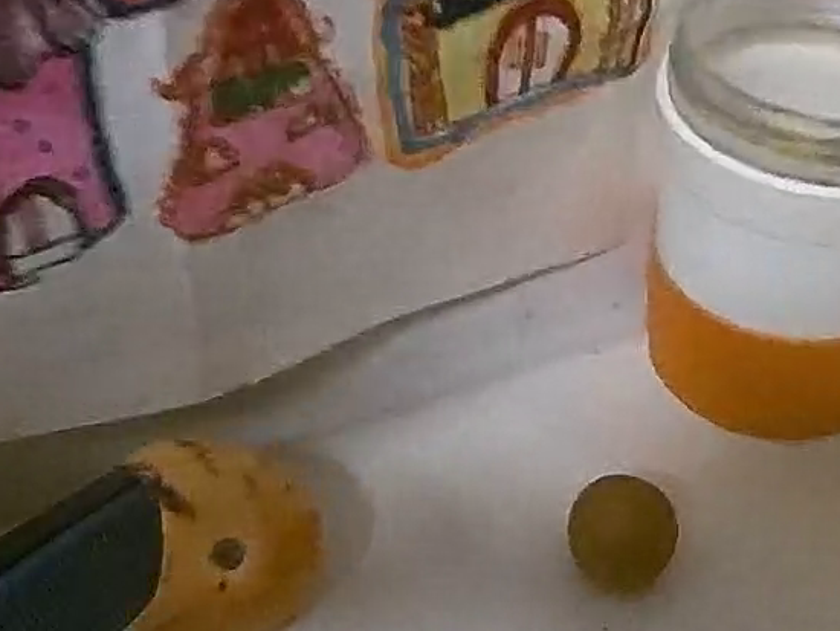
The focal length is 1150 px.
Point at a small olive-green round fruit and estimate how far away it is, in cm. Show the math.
Pixel: (625, 535)
Opposite edges: (623, 474), (623, 599)
Apparent size = 599 − 474 = 125 px
True size ≈ 3.1 cm
Distance = focal length × true size / apparent size = 1150 × 3.1 / 125 = 28.5 cm
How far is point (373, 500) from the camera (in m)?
0.289
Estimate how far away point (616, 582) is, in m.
0.263
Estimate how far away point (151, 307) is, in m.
0.249
